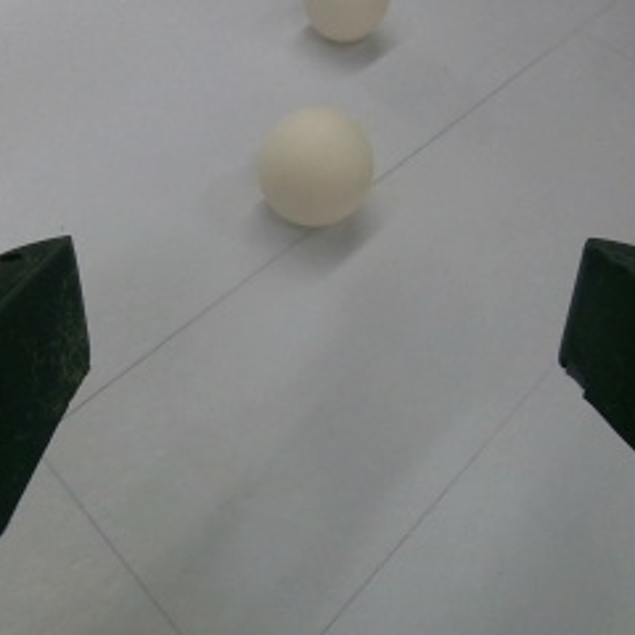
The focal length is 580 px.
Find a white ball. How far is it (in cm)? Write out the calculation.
Position in the image: (318, 157)
Edges: (316, 109), (316, 226)
Span in the image = 226 - 109 = 117 px
Physical span ≈ 3.8 cm
Distance = focal length * physical span / span in the image = 580 * 3.8 / 117 = 18.8 cm
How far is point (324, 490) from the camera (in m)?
0.16
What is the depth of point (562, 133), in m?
0.24
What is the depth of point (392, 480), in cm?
16.3
